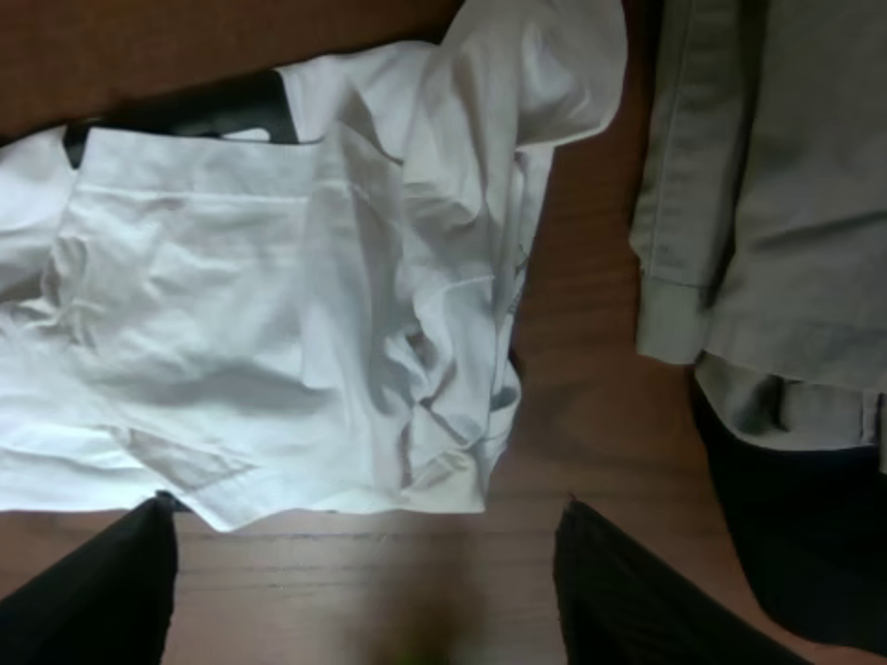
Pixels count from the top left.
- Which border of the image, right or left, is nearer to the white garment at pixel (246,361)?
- Left.
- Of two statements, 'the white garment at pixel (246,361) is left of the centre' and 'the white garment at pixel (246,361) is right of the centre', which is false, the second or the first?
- The second.
